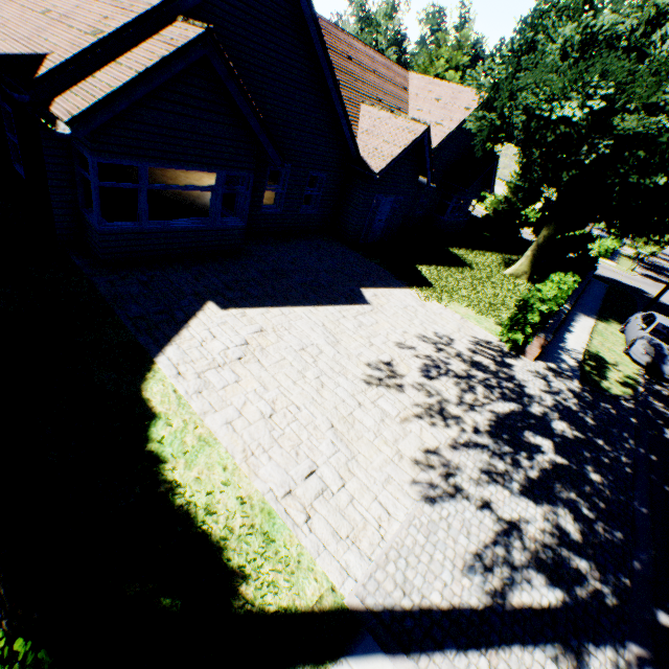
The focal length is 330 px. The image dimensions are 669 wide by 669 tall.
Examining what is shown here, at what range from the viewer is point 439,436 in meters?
7.05

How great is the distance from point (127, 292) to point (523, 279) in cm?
1963

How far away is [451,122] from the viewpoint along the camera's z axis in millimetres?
18016

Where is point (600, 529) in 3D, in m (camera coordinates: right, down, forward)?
(4.96, 3.63, 6.23)

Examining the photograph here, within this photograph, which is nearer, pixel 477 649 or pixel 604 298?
pixel 477 649

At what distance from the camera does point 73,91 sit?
646 centimetres

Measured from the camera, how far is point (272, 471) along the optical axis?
209 inches

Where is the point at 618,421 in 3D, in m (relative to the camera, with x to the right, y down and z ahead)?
(8.15, 2.51, 9.61)

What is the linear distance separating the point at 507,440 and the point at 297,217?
36.2ft

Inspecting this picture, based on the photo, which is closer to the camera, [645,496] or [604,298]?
[645,496]

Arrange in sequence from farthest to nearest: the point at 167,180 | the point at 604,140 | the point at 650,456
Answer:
the point at 167,180, the point at 604,140, the point at 650,456

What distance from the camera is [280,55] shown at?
9695 mm

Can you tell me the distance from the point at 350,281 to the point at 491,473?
763 cm

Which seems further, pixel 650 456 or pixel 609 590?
pixel 650 456

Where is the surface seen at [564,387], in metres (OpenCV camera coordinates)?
(7.12, 1.63, 10.33)

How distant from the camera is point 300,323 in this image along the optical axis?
29.3 ft

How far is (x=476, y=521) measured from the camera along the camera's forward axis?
5.62 m

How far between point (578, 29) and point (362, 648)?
20422 millimetres

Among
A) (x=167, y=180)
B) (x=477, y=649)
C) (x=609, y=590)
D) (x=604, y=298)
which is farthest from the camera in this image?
(x=604, y=298)

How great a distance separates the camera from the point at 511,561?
5184mm

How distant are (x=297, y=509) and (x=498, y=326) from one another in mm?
10783

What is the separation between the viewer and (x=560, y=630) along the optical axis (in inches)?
181

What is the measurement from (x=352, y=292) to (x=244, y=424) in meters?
6.75
